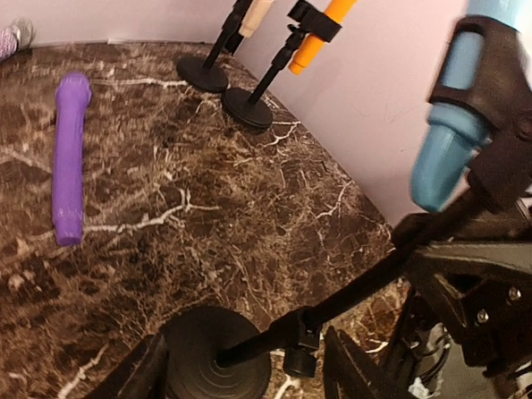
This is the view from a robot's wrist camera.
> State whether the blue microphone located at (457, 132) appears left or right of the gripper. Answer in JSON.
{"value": "right"}
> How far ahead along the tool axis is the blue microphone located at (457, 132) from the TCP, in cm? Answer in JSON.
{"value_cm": 4.1}
